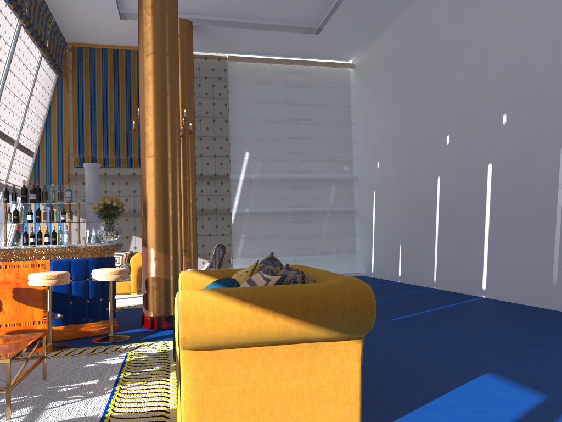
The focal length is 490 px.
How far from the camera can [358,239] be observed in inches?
516

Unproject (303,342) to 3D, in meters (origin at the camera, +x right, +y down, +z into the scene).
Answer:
(0.06, 0.64, 2.47)

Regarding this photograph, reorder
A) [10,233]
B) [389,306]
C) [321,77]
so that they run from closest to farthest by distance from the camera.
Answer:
[10,233] < [389,306] < [321,77]

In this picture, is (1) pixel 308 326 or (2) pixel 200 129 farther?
(2) pixel 200 129

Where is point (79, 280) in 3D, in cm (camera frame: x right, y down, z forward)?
(-242, 73, 556)

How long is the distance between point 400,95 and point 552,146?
464cm

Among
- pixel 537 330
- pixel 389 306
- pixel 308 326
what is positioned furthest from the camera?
pixel 389 306

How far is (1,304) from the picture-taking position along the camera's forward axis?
204 inches

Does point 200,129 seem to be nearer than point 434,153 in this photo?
No

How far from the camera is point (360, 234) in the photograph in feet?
42.8

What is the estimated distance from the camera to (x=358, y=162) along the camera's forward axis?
13142 mm

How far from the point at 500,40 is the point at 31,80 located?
29.2ft

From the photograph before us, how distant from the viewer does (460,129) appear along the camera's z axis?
28.0ft

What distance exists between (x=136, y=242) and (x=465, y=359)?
30.8ft

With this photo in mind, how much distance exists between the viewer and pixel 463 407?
2993mm

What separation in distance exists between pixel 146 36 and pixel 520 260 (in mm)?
5991

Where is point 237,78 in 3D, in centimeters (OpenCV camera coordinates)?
(-138, -354, 1252)

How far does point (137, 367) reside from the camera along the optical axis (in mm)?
4124

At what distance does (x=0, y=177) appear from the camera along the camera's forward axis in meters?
9.59

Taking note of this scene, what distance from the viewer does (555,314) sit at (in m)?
6.20

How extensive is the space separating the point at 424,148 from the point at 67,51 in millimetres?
8731

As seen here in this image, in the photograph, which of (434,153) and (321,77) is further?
(321,77)

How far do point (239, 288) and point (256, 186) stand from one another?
1017 centimetres
